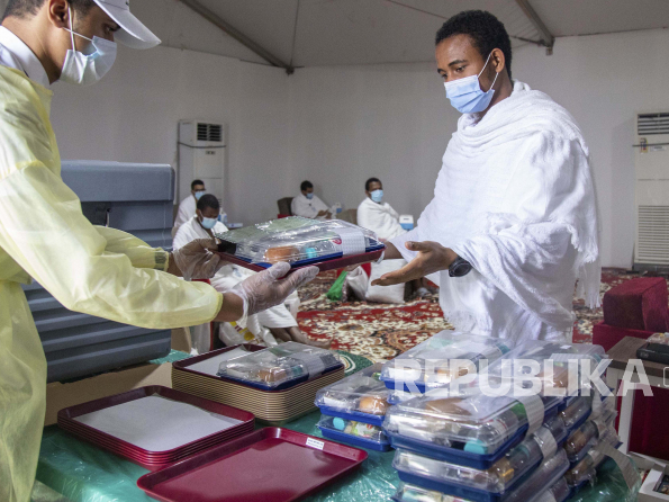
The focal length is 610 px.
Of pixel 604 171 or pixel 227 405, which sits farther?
pixel 604 171

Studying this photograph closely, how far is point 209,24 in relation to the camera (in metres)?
9.66

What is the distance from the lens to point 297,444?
3.65ft

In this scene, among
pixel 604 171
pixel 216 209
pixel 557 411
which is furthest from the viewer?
pixel 604 171

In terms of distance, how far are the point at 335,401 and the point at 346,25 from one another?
28.4 feet

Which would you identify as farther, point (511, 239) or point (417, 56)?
point (417, 56)

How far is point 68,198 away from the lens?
91 cm

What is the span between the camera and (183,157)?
9574mm

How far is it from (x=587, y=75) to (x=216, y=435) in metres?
8.31

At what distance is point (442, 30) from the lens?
170 cm

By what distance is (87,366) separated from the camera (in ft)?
4.87

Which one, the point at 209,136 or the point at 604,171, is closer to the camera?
the point at 604,171

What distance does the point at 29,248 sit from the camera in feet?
2.83

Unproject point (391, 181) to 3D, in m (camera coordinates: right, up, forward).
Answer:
(0.96, 1.16, 10.21)

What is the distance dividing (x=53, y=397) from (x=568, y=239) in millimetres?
1233

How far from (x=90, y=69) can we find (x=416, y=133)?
9058 millimetres

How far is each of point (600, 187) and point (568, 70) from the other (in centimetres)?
164

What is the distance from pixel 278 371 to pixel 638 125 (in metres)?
7.73

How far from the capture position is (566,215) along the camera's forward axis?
1.44m

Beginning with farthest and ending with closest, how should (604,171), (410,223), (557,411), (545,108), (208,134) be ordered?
1. (208,134)
2. (604,171)
3. (410,223)
4. (545,108)
5. (557,411)

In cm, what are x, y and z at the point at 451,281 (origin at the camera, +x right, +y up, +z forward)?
(30, -8, 157)

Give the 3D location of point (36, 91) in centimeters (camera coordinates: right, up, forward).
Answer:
(-49, 26, 100)

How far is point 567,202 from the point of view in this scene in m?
1.46
